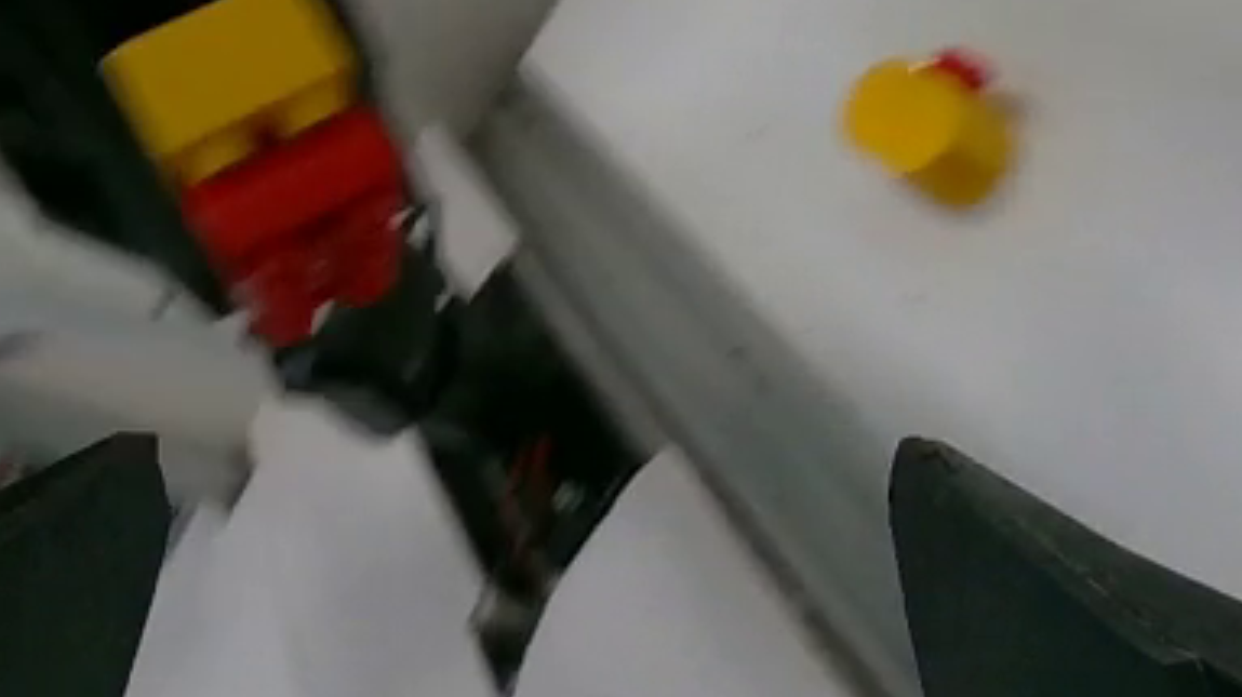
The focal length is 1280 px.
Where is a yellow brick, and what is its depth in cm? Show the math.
Location: (261, 63)
Edges: (133, 125), (339, 23)
Span in the image = √((339 - 133)² + (125 - 23)²) = 230 px
Actual span ≈ 3.7 cm
Distance from the camera = focal length × actual span / span in the image = 1280 × 3.7 / 230 = 20.6 cm
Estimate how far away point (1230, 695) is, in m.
0.07
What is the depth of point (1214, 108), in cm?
39.6
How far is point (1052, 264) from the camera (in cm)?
42.6
